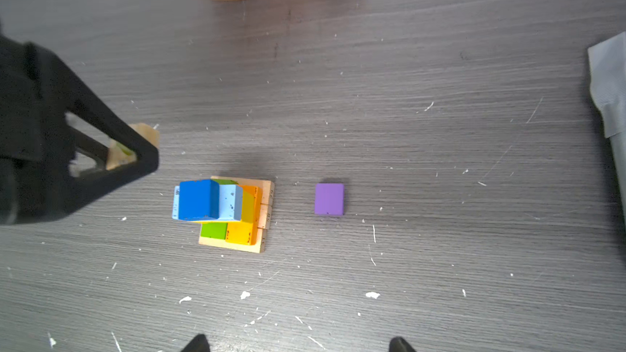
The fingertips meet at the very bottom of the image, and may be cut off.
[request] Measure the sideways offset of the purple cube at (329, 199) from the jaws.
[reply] 3.3 cm to the right
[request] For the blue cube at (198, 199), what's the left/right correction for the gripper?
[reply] 8.0 cm to the left
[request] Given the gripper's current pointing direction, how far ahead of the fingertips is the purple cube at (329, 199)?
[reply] ~16.7 cm
